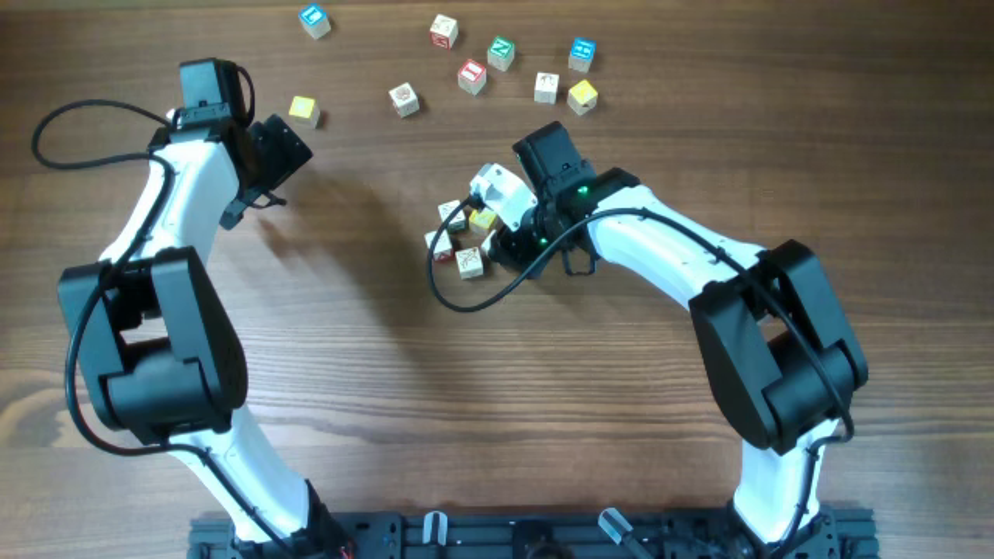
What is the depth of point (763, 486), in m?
0.60
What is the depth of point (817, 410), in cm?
49.7
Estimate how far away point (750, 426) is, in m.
0.50
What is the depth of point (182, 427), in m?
0.54
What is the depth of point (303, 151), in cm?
86.2
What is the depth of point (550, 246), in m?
0.79
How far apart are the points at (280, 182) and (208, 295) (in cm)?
37.0
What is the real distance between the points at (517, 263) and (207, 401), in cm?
40.2
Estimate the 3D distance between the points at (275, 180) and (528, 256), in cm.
31.3
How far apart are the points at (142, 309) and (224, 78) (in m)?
0.31
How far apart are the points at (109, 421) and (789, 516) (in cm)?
56.0
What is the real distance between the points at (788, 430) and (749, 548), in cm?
25.2
